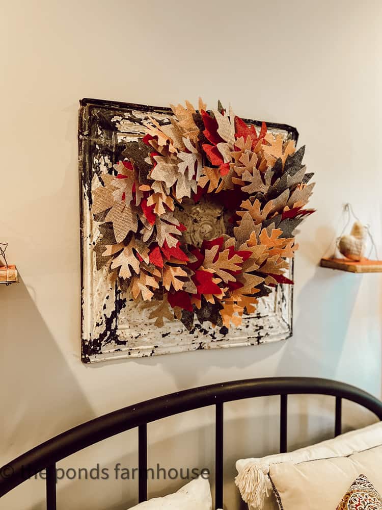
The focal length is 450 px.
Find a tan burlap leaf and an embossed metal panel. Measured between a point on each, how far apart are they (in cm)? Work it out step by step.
Tan burlap leaf: pixel (225, 133), depth ≈ 100.9 cm
Embossed metal panel: pixel (117, 307), depth ≈ 108.3 cm
Gap in the image plane ≈ 47.2 cm
Depth gap = 108.3 − 100.9 = 7.4 cm
Distance = √(gap in the image plane² + depth gap²) = √(47.2² + 7.4²) = 47.8 cm
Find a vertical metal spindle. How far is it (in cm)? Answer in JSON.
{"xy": [142, 463], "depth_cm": 106.7}
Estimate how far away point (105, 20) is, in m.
1.062
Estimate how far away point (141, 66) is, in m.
1.098
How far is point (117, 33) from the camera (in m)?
1.073
